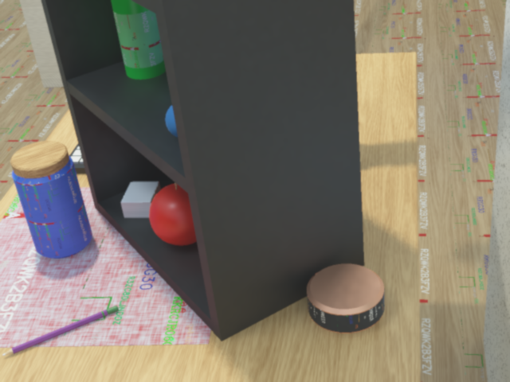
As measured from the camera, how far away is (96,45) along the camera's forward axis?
1.01m

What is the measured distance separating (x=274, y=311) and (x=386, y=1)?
2.96 m

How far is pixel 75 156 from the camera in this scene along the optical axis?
1229 mm

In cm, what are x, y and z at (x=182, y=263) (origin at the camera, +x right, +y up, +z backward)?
(-8.8, -8.7, -97.5)

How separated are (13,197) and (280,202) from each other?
51.0 cm

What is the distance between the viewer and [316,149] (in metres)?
0.84

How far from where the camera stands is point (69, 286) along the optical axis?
988mm

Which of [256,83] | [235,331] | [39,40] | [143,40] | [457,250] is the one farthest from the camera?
[39,40]

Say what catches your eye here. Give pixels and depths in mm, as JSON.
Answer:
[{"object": "can", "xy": [346, 298], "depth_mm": 864}, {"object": "block", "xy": [139, 199], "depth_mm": 1057}]

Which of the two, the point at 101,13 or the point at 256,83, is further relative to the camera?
the point at 101,13

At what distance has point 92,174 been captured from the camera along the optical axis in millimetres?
1086

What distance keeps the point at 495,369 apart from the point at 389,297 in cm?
76.2

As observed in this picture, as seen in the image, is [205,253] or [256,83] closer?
[256,83]

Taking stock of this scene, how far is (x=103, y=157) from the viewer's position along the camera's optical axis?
1084 millimetres

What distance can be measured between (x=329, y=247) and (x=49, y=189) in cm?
34.7

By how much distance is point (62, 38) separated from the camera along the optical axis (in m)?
0.98

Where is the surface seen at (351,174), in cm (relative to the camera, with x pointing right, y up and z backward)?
(10.6, 1.8, -88.3)

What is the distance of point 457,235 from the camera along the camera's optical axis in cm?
215.5
